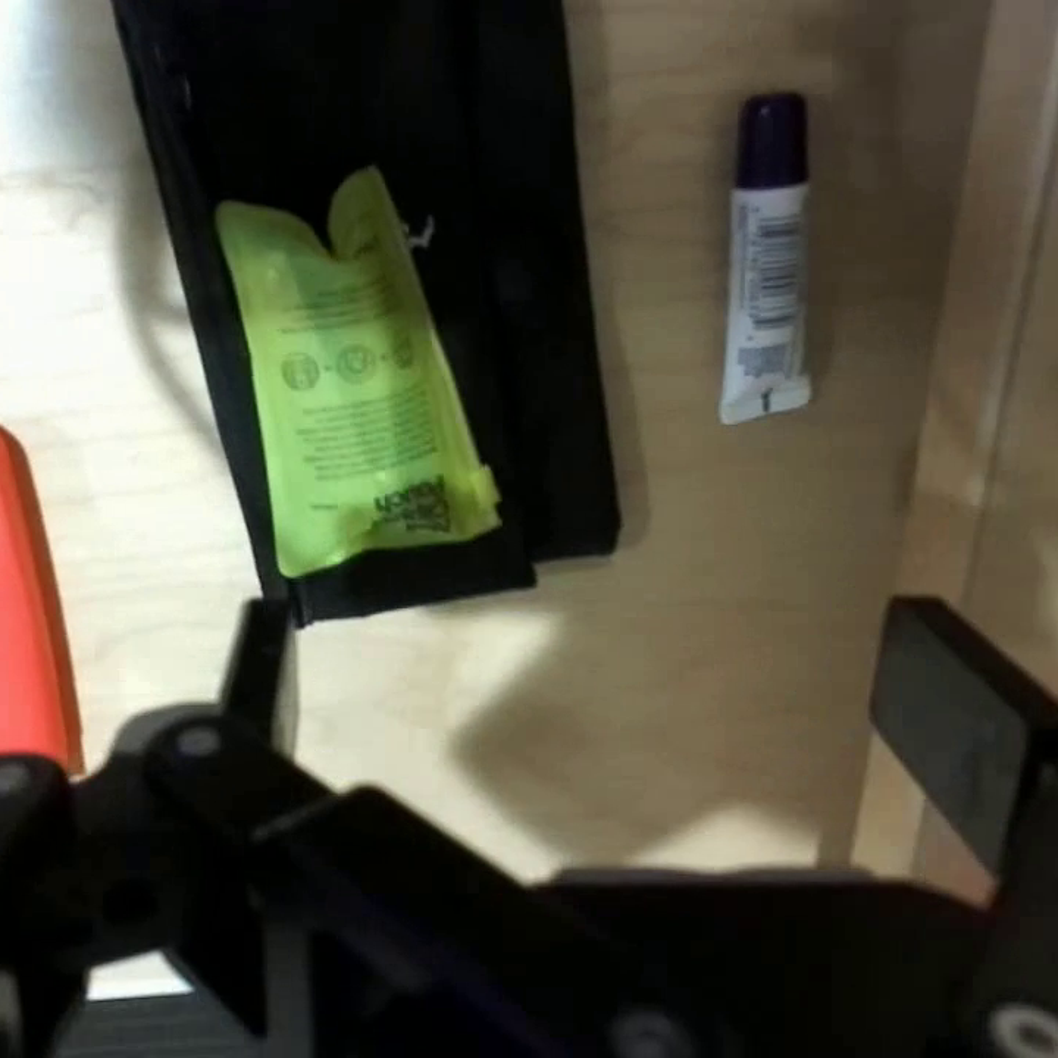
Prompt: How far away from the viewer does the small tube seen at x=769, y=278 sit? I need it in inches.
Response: 11 in

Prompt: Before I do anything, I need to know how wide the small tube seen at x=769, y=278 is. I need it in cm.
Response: 2 cm

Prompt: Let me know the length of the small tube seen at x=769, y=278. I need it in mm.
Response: 83 mm

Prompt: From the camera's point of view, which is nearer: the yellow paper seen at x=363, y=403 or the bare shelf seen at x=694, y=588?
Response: The yellow paper

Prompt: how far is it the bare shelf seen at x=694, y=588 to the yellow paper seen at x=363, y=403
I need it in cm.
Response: 12 cm

